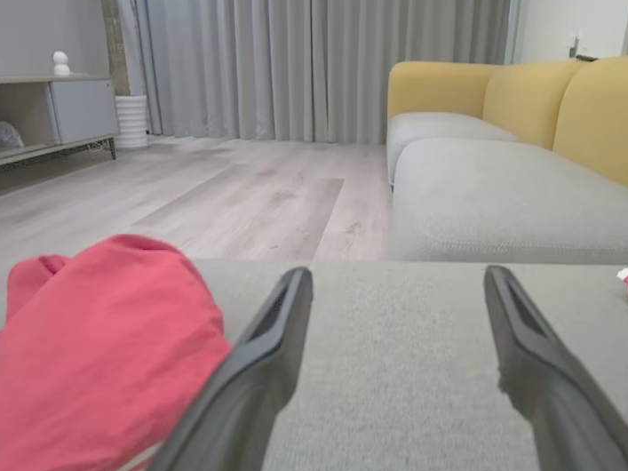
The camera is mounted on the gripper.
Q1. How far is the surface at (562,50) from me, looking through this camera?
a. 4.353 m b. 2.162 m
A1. b

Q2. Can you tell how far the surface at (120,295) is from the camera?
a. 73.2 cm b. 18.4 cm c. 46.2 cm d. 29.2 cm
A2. d

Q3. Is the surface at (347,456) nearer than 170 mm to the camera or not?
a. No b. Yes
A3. a

